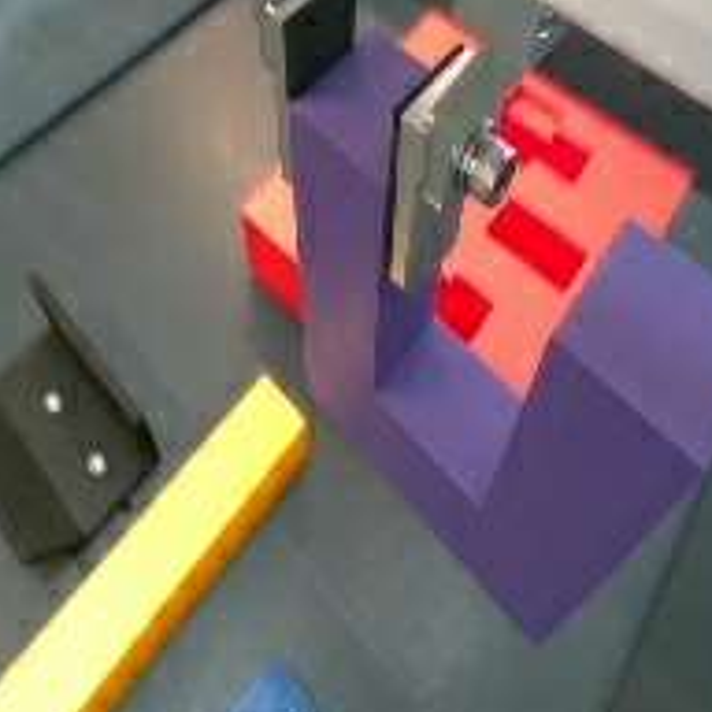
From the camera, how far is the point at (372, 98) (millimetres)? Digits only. 133
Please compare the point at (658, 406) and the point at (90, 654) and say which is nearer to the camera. point at (658, 406)
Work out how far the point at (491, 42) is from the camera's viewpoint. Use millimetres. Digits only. 105
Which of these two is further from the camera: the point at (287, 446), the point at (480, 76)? point at (287, 446)
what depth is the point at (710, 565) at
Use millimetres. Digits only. 338
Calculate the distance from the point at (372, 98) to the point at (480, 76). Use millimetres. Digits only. 33
